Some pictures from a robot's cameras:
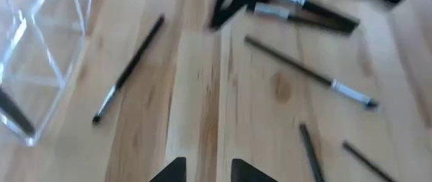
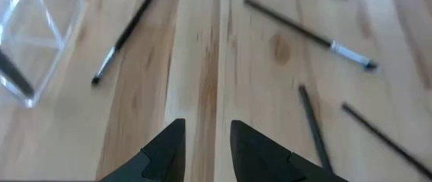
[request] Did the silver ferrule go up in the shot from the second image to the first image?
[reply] No
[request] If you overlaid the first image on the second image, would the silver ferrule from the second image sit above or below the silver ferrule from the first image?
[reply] Above
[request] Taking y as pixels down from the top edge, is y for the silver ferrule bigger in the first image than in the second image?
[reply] Yes
